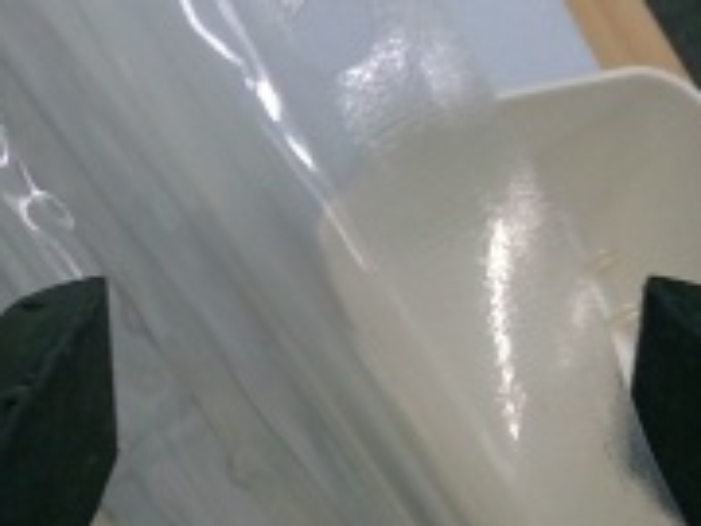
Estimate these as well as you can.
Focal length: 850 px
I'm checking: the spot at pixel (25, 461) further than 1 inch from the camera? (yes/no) yes
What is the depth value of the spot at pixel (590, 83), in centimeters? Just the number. 29.5
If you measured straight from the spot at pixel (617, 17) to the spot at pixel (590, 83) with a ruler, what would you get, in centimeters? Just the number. 20.8
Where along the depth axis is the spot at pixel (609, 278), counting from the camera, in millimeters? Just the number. 357
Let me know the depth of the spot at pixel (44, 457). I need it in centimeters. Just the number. 7.4
